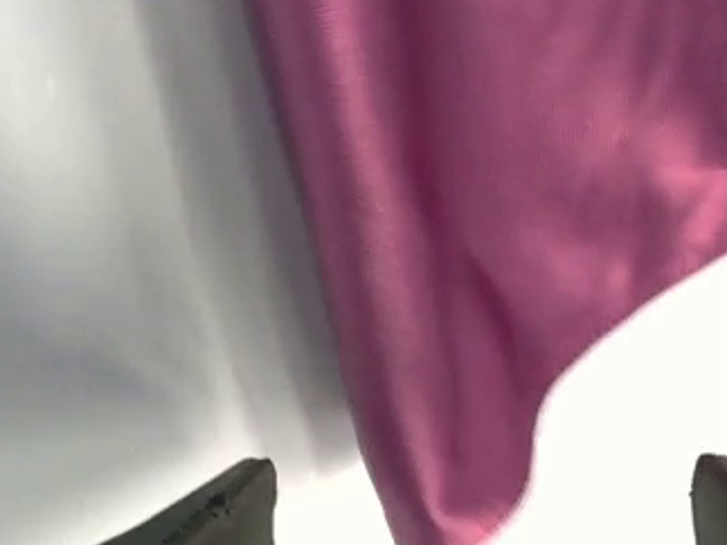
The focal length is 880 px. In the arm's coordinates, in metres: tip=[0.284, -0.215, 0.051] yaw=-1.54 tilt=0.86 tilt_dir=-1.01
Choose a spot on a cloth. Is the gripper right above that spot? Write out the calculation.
Cloth: pixel (597, 120)
Where the gripper would land: (371, 413)
Gap right in the image ≈ 0.077 m
Gap up in the image ≈ 0.042 m
Image right, in the arm's axes = (cos(yaw), sin(yaw)) = (cos(-1.54), sin(-1.54)) = (0.031, -1.000)
Image up, in the arm's axes = (-sin(yaw), cos(yaw)) = (1.000, 0.031)
Move = gap right · image right + gap up · image up = 0.077 · (0.031, -1.000) + 0.042 · (1.000, 0.031) = (0.044, -0.076) m
Target = tip + move = (0.284, -0.215) + (0.044, -0.076) = (0.328, -0.291) m
Distance to move = √(0.044² + (-0.076)²) = 0.088 m
Lined up (within 0.02 m)? 0.088 ≥ 0.02, so no
